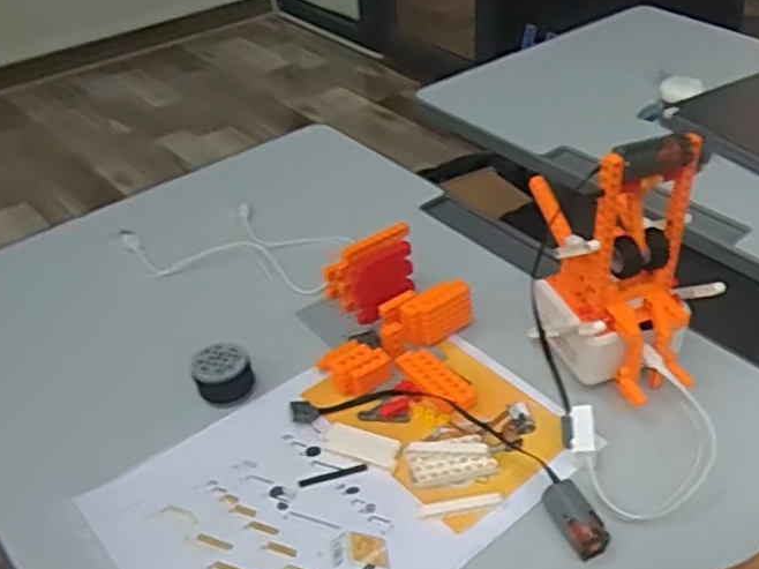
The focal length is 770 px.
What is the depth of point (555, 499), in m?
0.527
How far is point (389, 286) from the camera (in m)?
0.607
